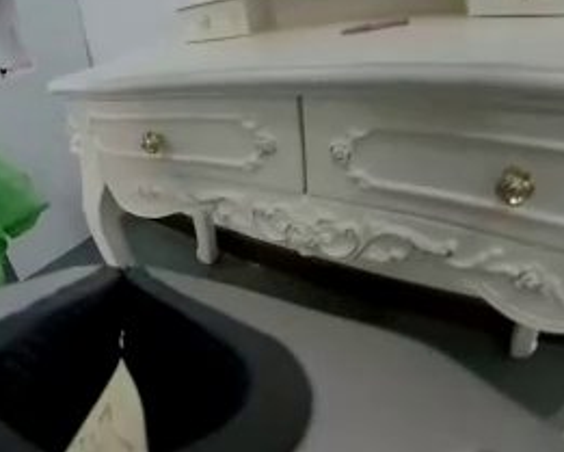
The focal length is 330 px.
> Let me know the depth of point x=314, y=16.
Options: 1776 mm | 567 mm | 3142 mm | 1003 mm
567 mm
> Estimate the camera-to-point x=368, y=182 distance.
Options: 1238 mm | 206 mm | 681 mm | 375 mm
375 mm
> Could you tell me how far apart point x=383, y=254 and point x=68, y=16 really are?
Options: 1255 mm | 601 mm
1255 mm
